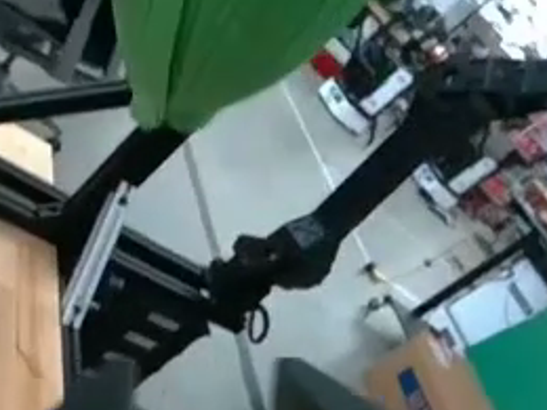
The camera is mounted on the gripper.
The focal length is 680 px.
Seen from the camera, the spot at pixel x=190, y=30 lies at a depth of 10.7 centimetres.
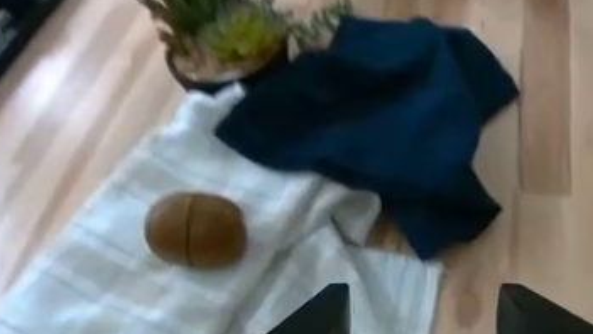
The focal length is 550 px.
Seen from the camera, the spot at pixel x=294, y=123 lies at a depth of 43.7 centimetres.
